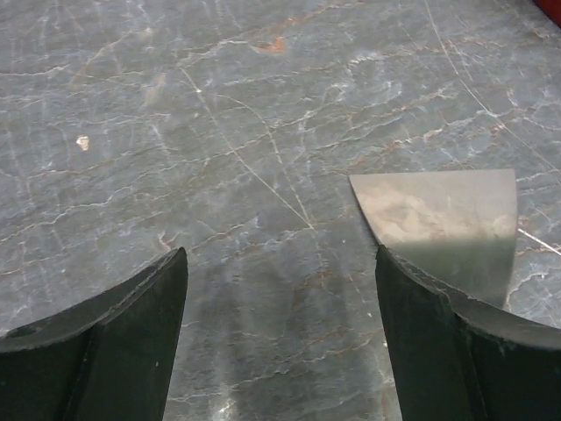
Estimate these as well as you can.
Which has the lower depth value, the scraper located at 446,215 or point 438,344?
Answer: The nearer one is point 438,344.
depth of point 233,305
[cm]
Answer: Roughly 18.0 cm.
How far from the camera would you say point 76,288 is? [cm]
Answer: Depth: 18.4 cm.
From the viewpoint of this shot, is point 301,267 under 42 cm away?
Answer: yes
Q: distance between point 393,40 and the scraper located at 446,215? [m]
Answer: Best guess: 0.118 m.
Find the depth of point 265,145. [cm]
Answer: It's about 21.1 cm away.
